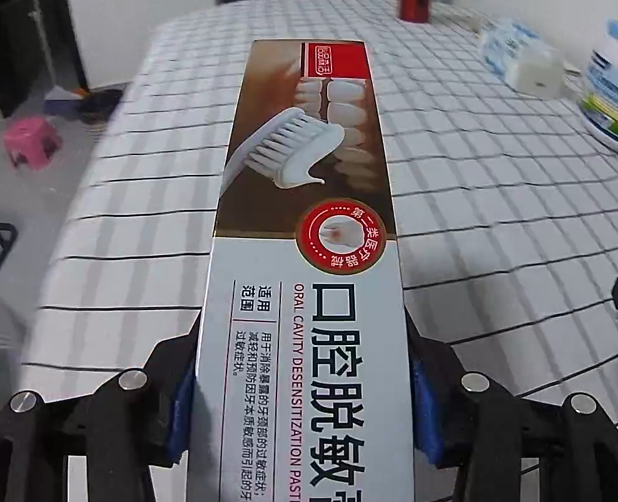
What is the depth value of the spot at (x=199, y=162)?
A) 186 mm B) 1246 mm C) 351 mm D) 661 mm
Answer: C
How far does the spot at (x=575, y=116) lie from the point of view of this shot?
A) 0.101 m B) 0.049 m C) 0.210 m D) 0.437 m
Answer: D
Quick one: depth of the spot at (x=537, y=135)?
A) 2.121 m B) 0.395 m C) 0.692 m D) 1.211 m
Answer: B
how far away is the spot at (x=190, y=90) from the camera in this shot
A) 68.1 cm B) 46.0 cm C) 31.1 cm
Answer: B
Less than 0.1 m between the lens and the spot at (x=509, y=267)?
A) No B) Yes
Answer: A
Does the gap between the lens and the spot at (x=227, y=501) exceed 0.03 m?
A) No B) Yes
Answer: B
